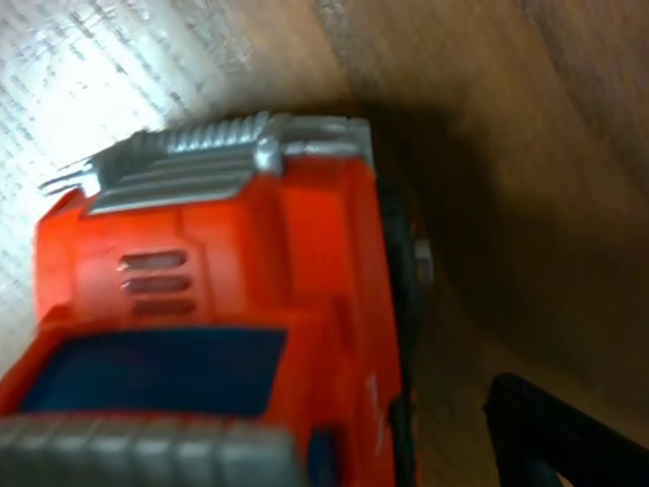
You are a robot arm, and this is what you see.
Tell me how far into the scene the orange toy truck at (215, 298) sits, measured from the camera. Report lengths in m.
=> 0.057 m, roughly.
What is the depth value of the spot at pixel (363, 141)? Report lengths in m.
=> Maybe 0.071 m.
is the spot at pixel (306, 252) further away than 0.05 m from cam
=> Yes
